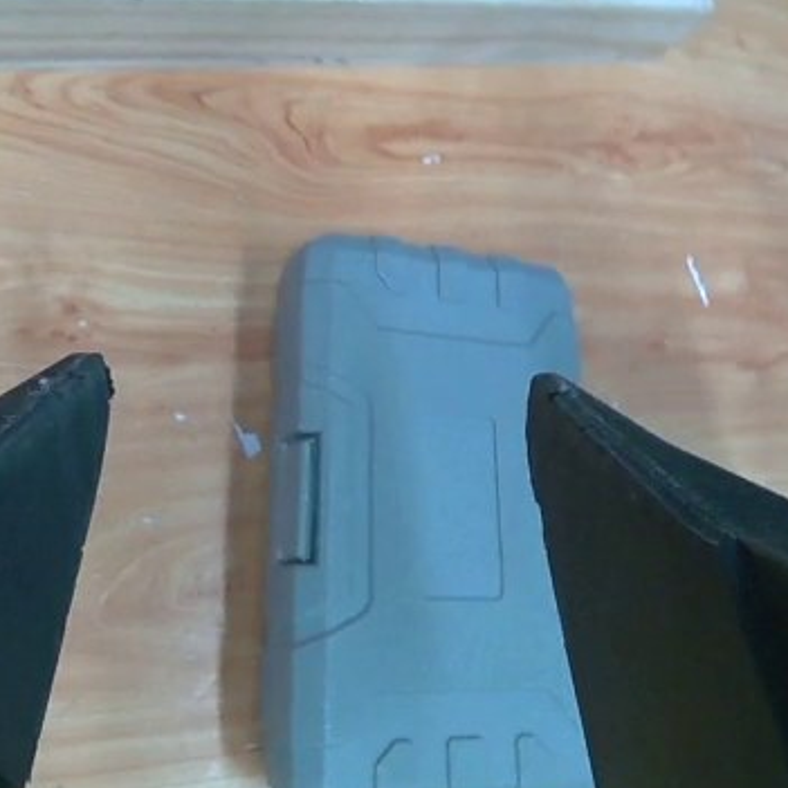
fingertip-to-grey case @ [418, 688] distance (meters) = 0.182
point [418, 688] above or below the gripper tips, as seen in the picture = below
